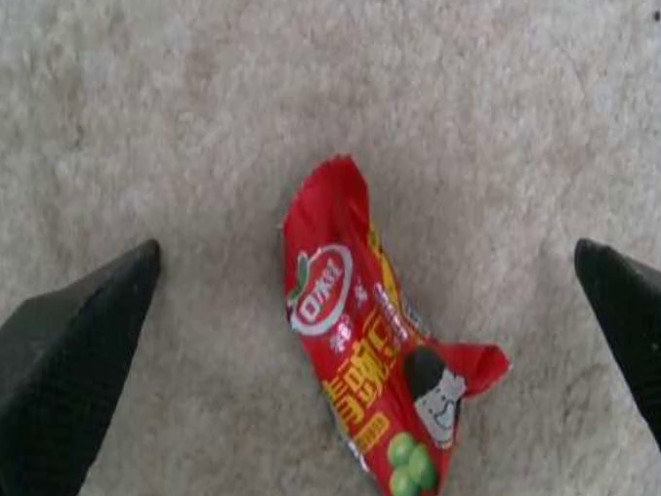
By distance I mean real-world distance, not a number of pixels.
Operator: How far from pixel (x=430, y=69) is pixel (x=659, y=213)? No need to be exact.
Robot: 81 mm.
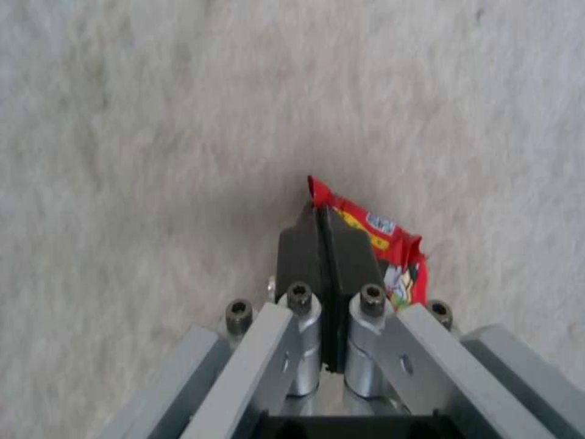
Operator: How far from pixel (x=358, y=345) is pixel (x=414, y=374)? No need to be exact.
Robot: 22 mm.
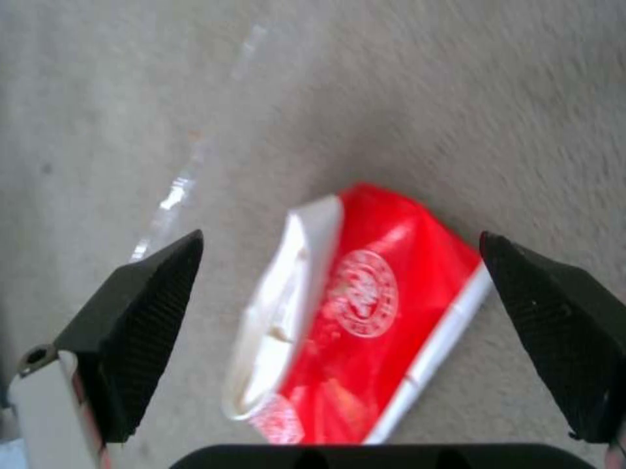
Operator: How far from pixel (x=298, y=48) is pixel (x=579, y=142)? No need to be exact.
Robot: 159 mm.
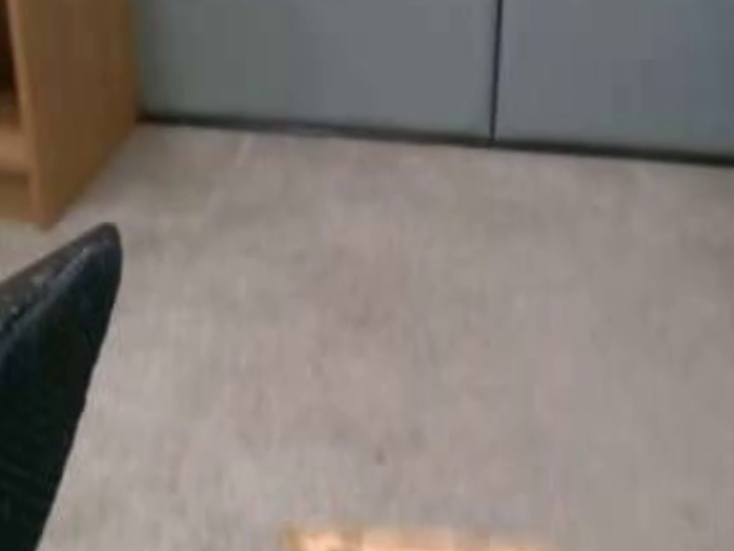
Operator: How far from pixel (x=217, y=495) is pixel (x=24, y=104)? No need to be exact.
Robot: 529 mm.
